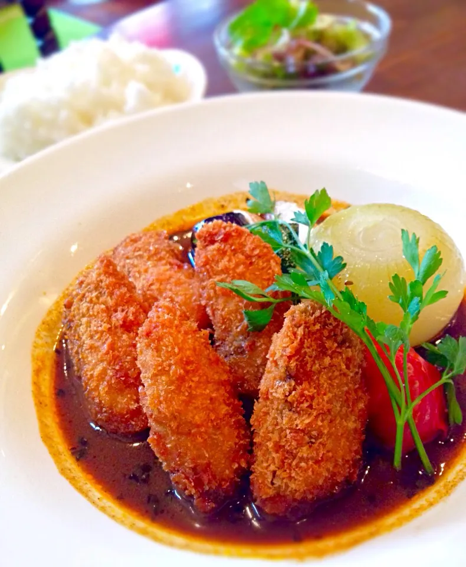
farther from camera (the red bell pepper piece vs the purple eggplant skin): the purple eggplant skin
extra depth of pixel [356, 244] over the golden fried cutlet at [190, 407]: 50 mm
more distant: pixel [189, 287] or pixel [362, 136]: pixel [362, 136]
